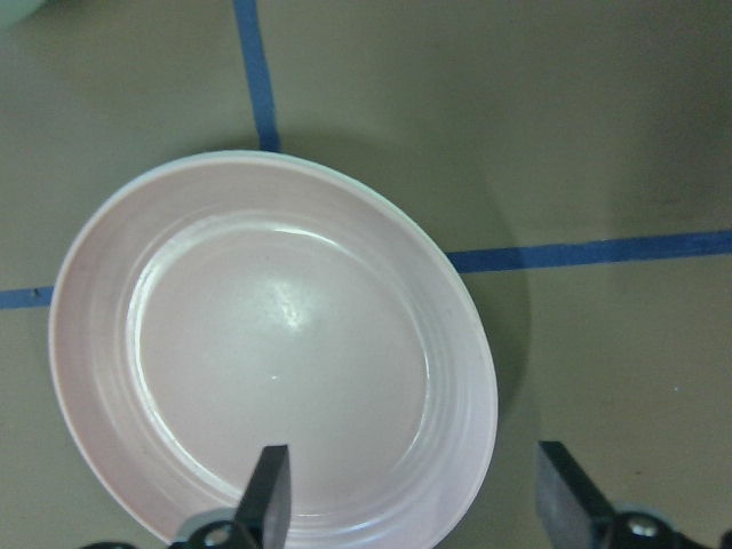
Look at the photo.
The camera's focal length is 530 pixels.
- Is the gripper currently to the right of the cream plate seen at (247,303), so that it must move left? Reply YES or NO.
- YES.
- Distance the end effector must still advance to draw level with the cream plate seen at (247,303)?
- 9.1 centimetres.
